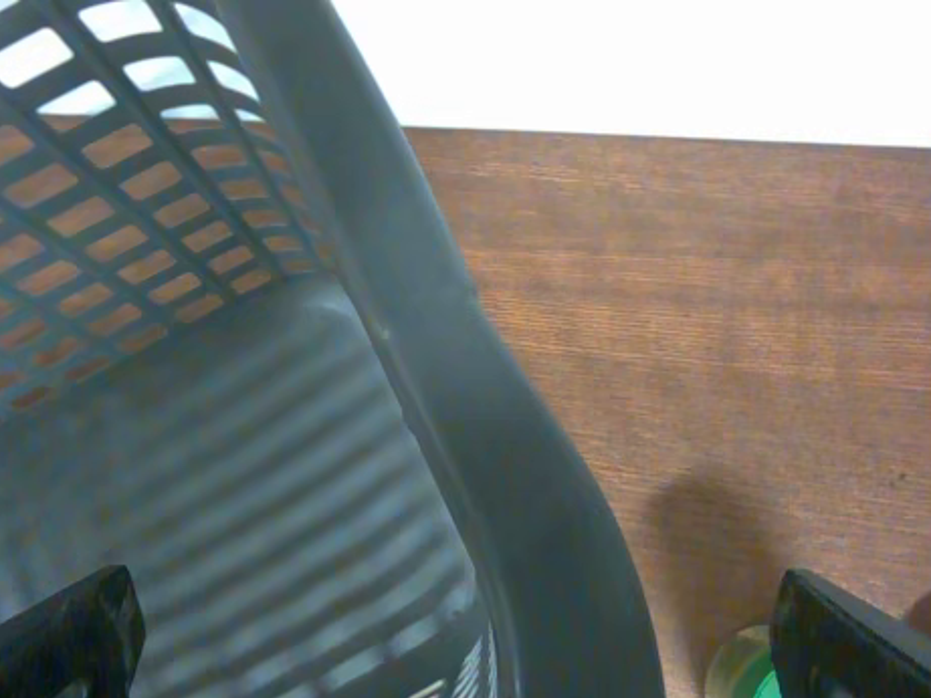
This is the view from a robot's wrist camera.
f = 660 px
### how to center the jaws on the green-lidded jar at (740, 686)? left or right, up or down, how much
4.4 in to the right and 6.2 in down.

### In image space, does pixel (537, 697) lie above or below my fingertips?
Below.

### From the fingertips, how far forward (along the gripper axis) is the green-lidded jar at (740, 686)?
About 4.4 in.

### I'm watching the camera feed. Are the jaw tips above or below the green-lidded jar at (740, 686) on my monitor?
Above.

